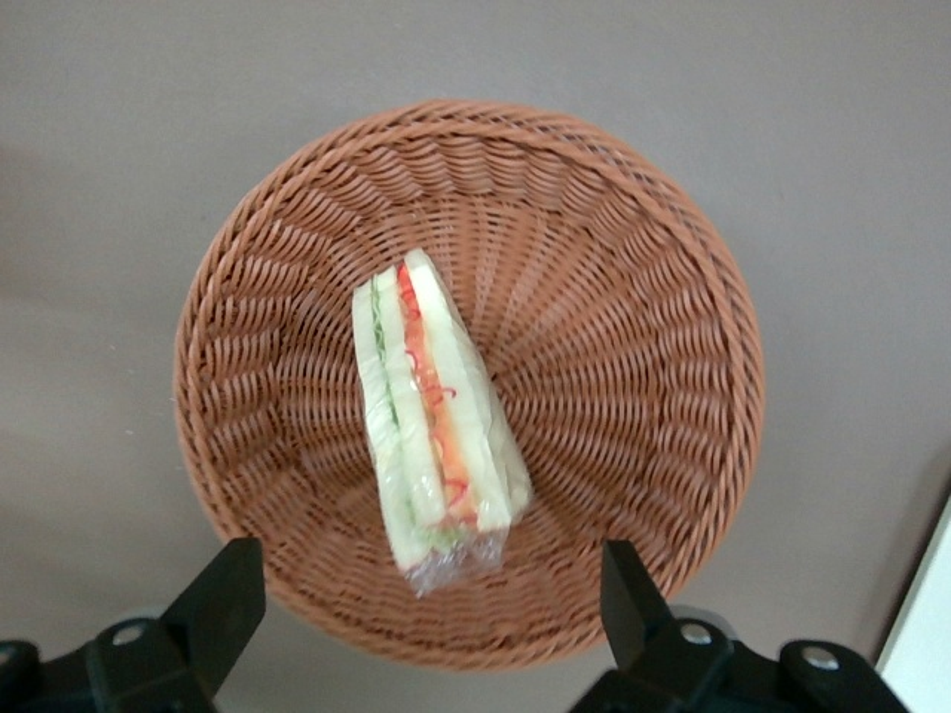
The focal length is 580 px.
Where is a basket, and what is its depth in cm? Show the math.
Position in the image: (639, 297)
Edge pixels: (275, 172), (666, 594)
Span in pixels = √((666 − 275)² + (594 − 172)²) = 575 px
Physical span ≈ 28.3 cm
Distance from the camera = focal length × physical span / span in pixels = 580 × 28.3 / 575 = 28.5 cm
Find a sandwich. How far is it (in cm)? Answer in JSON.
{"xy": [436, 424], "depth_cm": 23.8}
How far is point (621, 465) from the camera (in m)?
0.330
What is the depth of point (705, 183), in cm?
31.2
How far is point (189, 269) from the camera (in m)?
0.328
